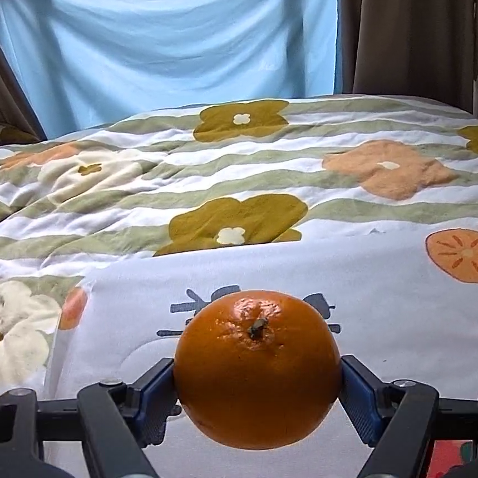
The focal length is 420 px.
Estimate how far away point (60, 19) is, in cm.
120.5
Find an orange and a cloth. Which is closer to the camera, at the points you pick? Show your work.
Orange: pixel (257, 377), depth ~ 12.1 cm
Cloth: pixel (99, 43), depth ~ 129.6 cm
Comparison: 12.1 < 129.6
Closer: orange
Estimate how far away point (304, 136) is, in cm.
103.1
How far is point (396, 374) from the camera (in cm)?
25.7
